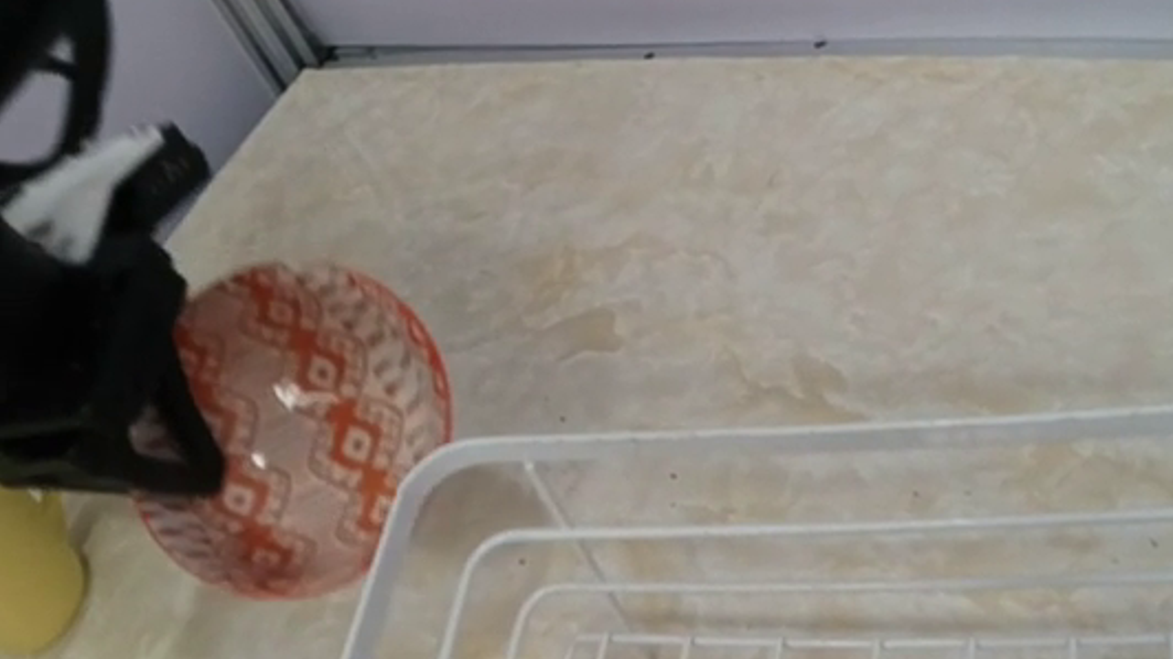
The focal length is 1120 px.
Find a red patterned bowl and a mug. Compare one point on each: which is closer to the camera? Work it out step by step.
Red patterned bowl: pixel (318, 384), depth ≈ 40.9 cm
Mug: pixel (29, 571), depth ≈ 45.2 cm
Compare the depths: 40.9 < 45.2
Closer: red patterned bowl
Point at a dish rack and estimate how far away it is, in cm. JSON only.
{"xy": [755, 620], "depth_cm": 37.7}
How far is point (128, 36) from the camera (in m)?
0.683
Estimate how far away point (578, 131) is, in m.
0.600
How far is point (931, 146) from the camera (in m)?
0.504
